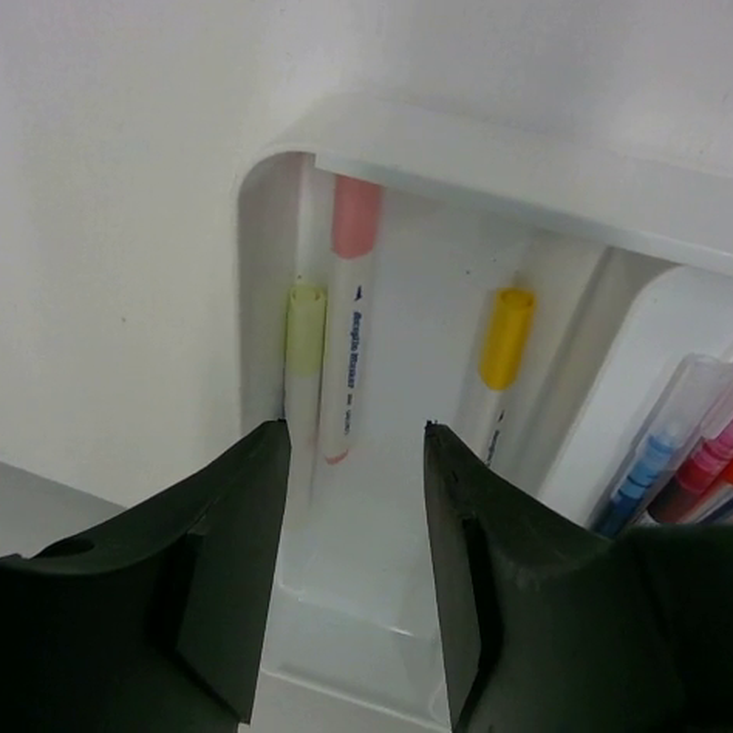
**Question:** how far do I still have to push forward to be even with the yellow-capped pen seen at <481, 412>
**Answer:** 3.6 cm

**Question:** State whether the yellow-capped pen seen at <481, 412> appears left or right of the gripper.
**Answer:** right

